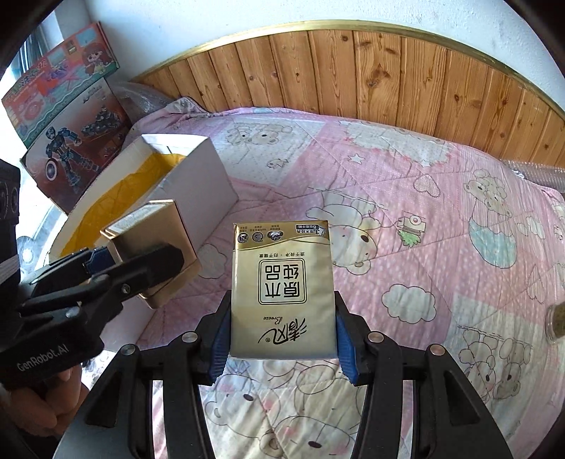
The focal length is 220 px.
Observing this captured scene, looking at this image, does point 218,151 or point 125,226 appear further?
point 218,151

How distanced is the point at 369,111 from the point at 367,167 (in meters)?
0.18

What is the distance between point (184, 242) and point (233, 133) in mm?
434

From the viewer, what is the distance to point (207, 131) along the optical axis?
1.673 feet

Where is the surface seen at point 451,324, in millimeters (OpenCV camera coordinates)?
(193, 97, 177)

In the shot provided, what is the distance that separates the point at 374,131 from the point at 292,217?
10.66 inches

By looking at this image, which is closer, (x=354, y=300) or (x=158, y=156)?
(x=354, y=300)

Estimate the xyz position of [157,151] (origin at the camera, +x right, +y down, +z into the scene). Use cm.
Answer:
(-24.1, -16.8, 34.5)

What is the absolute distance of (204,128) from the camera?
524 millimetres

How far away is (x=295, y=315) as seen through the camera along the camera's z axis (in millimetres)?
96

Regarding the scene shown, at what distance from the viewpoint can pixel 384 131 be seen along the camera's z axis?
371mm

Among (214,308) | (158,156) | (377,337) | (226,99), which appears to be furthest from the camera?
(226,99)

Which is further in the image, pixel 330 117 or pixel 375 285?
pixel 330 117

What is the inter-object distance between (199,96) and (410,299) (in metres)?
0.72

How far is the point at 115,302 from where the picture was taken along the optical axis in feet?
0.25

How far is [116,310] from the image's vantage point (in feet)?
0.26

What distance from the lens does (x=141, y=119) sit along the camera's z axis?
1.791 ft

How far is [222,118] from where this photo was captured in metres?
0.54

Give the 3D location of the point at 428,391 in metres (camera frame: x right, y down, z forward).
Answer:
(0.049, 0.051, 0.047)

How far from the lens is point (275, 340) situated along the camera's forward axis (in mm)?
92

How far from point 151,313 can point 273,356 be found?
0.804 ft

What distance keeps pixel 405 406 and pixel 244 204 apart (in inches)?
13.54

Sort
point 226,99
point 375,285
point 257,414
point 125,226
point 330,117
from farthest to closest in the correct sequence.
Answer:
point 226,99 > point 330,117 > point 375,285 > point 257,414 > point 125,226
